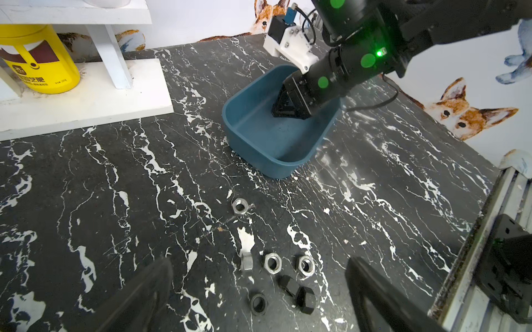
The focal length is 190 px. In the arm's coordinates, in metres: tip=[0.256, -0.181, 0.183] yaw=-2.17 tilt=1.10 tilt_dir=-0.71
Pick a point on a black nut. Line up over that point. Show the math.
Black nut: at (305, 301)
Going straight down, the gripper lands at: (231, 288)
Error right in the picture ≈ 0.087 m
Error up in the picture ≈ -0.013 m
Picture right, in the arm's axes = (cos(yaw), sin(yaw)) = (cos(-2.17), sin(-2.17)) = (-0.564, -0.826)
Picture up, in the arm's axes = (-sin(yaw), cos(yaw)) = (0.826, -0.564)
Move = error right × picture right + error up × picture up = 0.087 × (-0.564, -0.826) + (-0.013) × (0.826, -0.564) = (-0.060, -0.065) m
Target = tip + move = (0.256, -0.181) + (-0.060, -0.065) = (0.196, -0.246) m
Distance to move = √((-0.060)² + (-0.065)²) = 0.088 m
Already lined up (within 0.02 m)? 0.088 ≥ 0.02, so no
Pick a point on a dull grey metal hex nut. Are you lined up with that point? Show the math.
Dull grey metal hex nut: at (241, 206)
Going straight down, the gripper lands at: (231, 288)
Error right in the picture ≈ 0.006 m
Error up in the picture ≈ 0.100 m
Picture right, in the arm's axes = (cos(yaw), sin(yaw)) = (cos(-2.17), sin(-2.17)) = (-0.564, -0.826)
Picture up, in the arm's axes = (-sin(yaw), cos(yaw)) = (0.826, -0.564)
Move = error right × picture right + error up × picture up = 0.006 × (-0.564, -0.826) + 0.100 × (0.826, -0.564) = (0.079, -0.061) m
Target = tip + move = (0.256, -0.181) + (0.079, -0.061) = (0.335, -0.242) m
Distance to move = √(0.079² + (-0.061)²) = 0.100 m
Lined up (within 0.02 m)? 0.100 ≥ 0.02, so no
